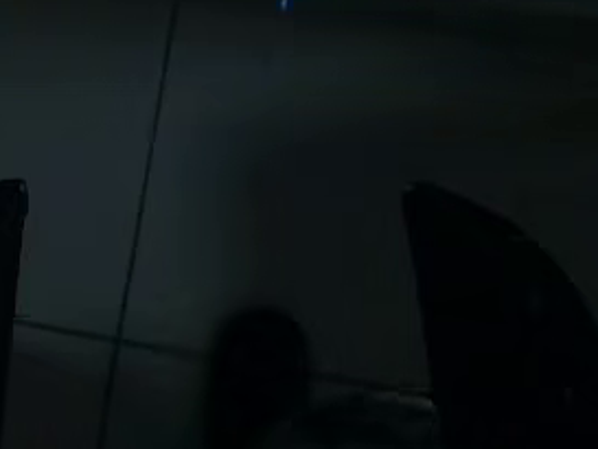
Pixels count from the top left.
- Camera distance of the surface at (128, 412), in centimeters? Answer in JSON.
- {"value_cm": 63.6}
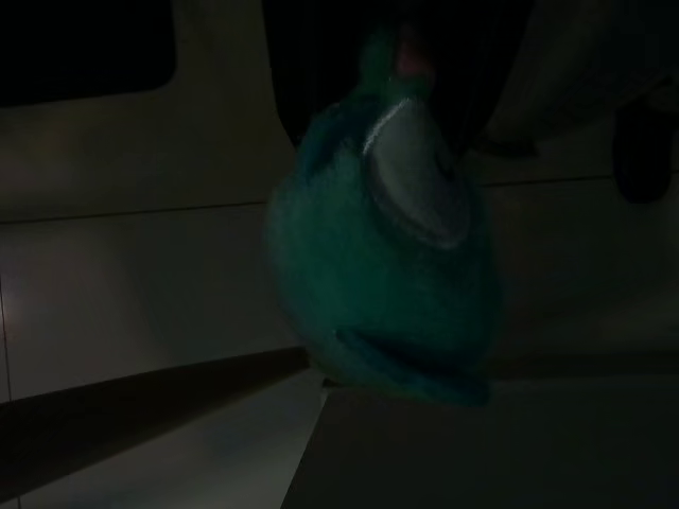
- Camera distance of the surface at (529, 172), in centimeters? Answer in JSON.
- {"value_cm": 61.7}
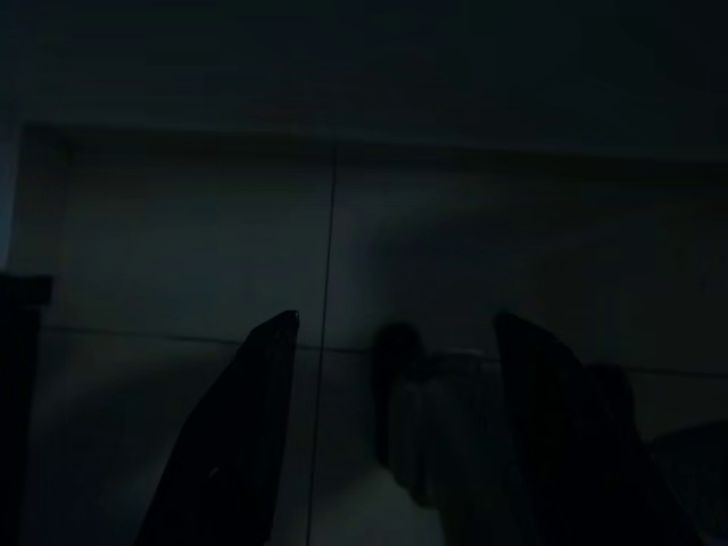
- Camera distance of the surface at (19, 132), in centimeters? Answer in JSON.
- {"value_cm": 55.7}
